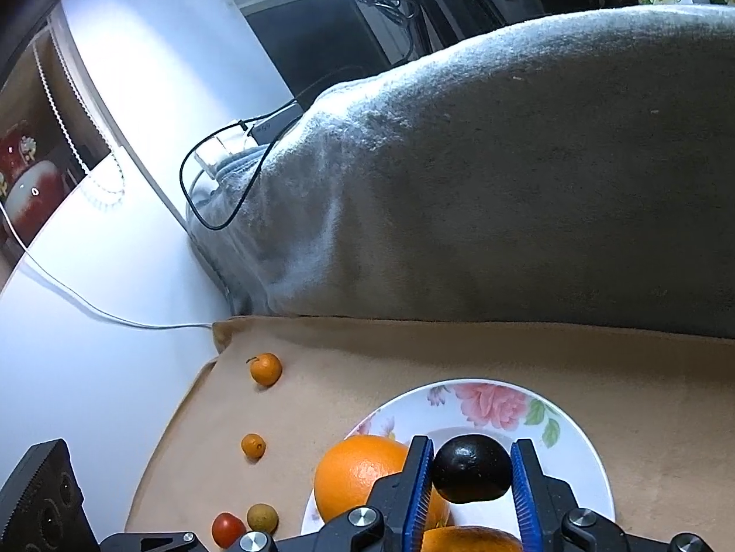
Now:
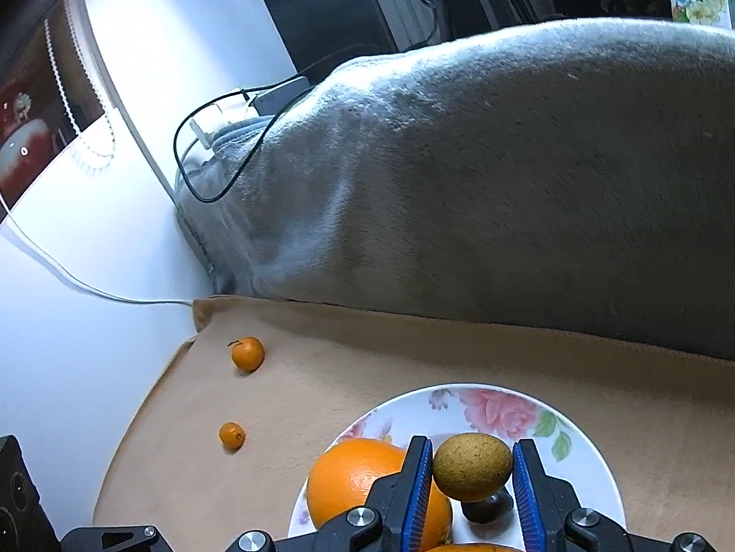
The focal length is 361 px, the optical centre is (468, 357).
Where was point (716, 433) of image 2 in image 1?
[710, 412]
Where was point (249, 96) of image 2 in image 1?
[247, 127]
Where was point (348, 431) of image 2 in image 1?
[354, 431]
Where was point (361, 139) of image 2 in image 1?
[344, 161]
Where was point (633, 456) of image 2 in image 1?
[625, 440]
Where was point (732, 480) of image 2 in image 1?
[729, 459]
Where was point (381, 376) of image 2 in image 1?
[386, 380]
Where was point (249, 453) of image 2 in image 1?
[268, 463]
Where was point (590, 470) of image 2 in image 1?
[579, 457]
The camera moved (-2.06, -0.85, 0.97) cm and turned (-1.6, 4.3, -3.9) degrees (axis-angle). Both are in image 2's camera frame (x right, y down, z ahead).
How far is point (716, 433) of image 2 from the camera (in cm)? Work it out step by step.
In image 1: (710, 412)
Lens distortion: too large to triangulate
Depth by eye ≈ 16.0 cm
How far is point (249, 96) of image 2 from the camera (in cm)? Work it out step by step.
In image 1: (247, 127)
Lens distortion: too large to triangulate
Depth by eye ≈ 25.2 cm
